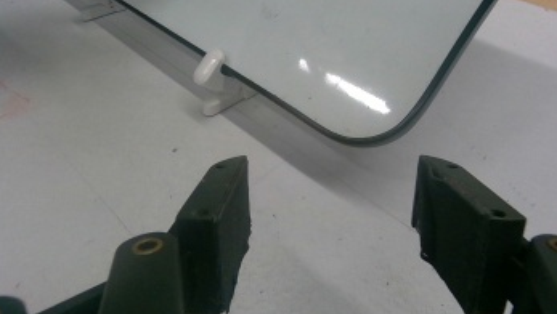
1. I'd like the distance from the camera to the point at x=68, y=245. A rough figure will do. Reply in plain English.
The point at x=68, y=245 sits 163 mm from the camera.
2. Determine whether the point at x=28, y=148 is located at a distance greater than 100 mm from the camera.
Yes
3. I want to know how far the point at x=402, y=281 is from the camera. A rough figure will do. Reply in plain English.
Relative to the camera, the point at x=402, y=281 sits at a depth of 147 mm.
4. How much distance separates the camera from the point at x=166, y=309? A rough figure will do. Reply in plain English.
The depth of the point at x=166, y=309 is 53 mm.
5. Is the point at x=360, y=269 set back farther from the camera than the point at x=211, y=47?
No
